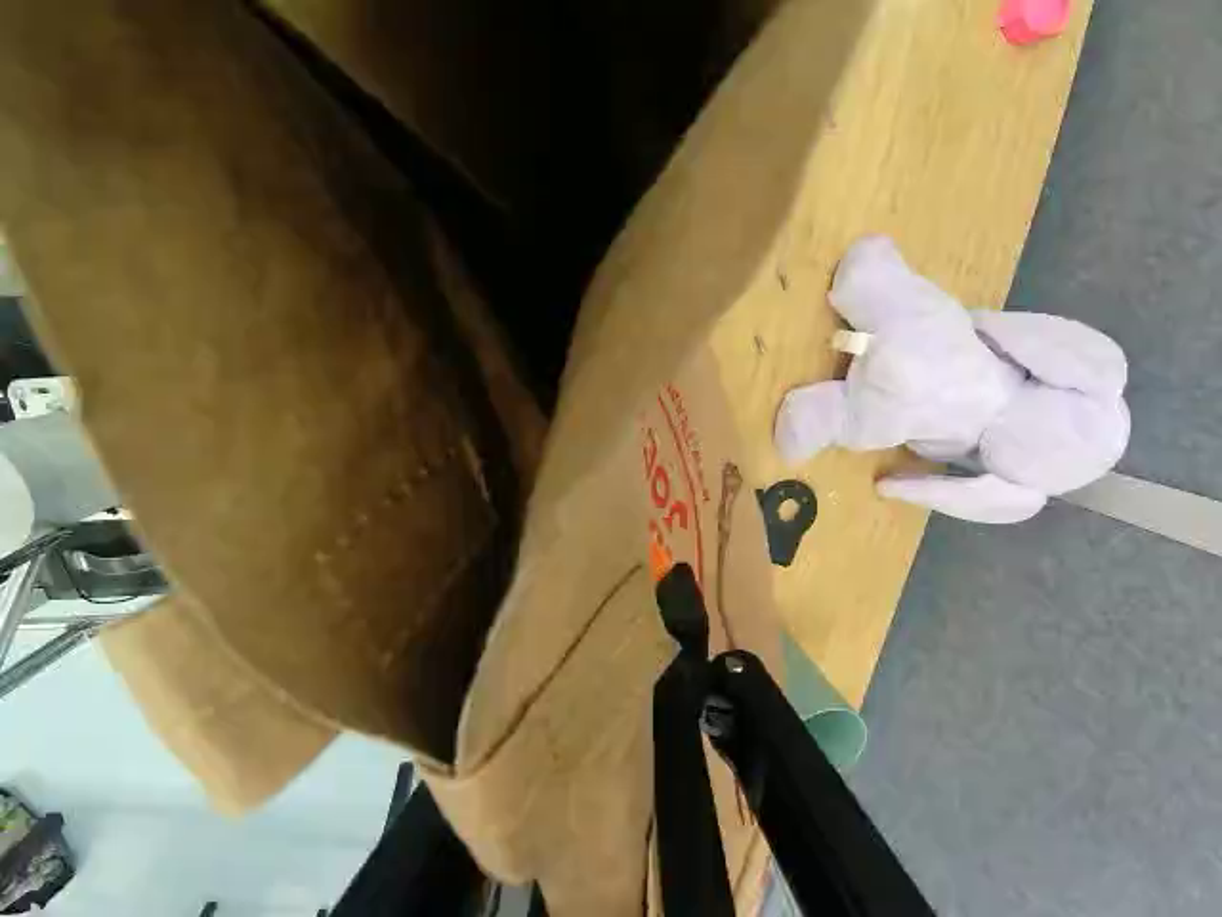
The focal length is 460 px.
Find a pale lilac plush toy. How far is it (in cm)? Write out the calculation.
Pixel: (934, 390)
Edges: (920, 505), (1000, 313)
Apparent span = √((1000 - 920)² + (505 - 313)²) = 208 px
Actual span ≈ 19.9 cm
Depth = focal length · actual span / apparent span = 460 · 19.9 / 208 = 44.0 cm
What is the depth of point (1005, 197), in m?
0.49
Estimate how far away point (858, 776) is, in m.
0.70
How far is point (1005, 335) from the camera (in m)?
0.41
